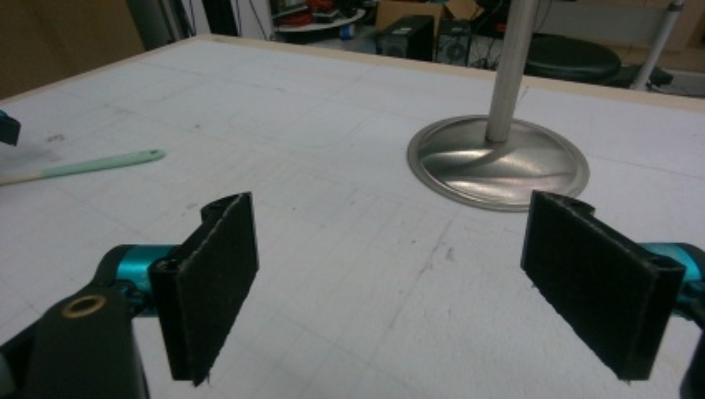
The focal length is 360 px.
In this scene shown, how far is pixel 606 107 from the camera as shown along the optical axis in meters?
0.375

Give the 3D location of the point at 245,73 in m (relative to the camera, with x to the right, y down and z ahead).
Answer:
(-0.154, -0.180, 0.520)

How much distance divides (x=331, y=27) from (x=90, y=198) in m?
2.874

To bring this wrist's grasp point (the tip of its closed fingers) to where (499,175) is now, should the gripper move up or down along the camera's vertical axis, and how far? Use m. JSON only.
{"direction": "up", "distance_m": 0.025}

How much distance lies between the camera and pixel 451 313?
198mm

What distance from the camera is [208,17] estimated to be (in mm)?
1393

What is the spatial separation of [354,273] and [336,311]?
0.095ft

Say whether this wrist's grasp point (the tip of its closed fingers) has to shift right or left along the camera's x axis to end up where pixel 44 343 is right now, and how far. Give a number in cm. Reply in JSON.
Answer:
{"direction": "left", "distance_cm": 5.2}

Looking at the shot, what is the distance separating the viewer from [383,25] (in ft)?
8.784

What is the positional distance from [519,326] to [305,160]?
0.216m

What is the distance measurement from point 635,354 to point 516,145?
0.261 metres

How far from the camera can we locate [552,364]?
17.3cm

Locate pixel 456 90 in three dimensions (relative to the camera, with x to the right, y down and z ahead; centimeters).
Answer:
(12.3, -12.8, 42.7)

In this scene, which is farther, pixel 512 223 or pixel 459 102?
pixel 459 102

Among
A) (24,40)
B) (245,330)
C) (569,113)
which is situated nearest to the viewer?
(245,330)

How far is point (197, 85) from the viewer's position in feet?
1.628

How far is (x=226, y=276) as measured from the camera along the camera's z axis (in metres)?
0.081

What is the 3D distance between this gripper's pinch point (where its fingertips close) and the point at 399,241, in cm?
13.4

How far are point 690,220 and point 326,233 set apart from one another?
0.246m

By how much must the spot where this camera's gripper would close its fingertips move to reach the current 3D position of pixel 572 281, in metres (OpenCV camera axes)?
(0.042, 0.013, -0.030)

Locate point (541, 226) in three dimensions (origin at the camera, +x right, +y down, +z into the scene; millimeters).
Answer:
(50, 7, 95)

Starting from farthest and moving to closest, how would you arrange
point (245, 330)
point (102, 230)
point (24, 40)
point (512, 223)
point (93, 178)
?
1. point (24, 40)
2. point (93, 178)
3. point (102, 230)
4. point (512, 223)
5. point (245, 330)

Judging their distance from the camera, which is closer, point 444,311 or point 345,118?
point 444,311

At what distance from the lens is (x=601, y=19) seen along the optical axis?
1.630 metres

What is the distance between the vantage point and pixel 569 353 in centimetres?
17.6

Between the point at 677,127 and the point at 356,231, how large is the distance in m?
0.325
